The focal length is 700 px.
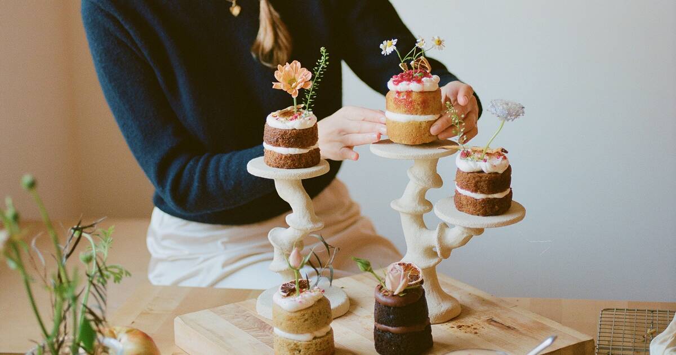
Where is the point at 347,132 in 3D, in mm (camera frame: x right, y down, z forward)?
(16, -73, 1140)

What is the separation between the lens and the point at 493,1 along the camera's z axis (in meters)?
2.42

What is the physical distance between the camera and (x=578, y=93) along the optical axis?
2404 mm

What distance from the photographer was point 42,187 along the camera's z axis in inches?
104

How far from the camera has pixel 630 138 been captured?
2.37 meters

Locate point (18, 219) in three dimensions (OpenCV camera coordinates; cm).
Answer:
(-23, 3, 49)

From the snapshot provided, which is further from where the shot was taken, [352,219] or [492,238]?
[492,238]

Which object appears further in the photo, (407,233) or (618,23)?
(618,23)

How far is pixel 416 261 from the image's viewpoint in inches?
43.6

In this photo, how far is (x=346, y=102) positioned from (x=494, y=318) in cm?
170

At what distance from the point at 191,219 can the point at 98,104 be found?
1510mm

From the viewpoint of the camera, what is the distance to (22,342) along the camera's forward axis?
4.35 feet

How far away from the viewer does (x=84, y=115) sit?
2.83m

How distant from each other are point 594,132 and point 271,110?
1.35 m

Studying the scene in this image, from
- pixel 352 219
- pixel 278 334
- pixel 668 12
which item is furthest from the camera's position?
pixel 668 12

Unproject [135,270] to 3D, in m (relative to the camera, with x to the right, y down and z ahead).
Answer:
(-0.66, 0.31, 2.28)

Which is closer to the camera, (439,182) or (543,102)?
(439,182)

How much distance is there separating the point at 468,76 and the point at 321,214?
3.84 ft

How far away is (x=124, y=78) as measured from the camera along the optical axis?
1372 mm

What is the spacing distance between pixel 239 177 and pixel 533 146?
1.44m

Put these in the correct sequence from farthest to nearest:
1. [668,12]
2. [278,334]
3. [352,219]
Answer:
1. [668,12]
2. [352,219]
3. [278,334]

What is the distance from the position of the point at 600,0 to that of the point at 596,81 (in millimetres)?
268

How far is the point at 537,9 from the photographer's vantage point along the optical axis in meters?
2.38
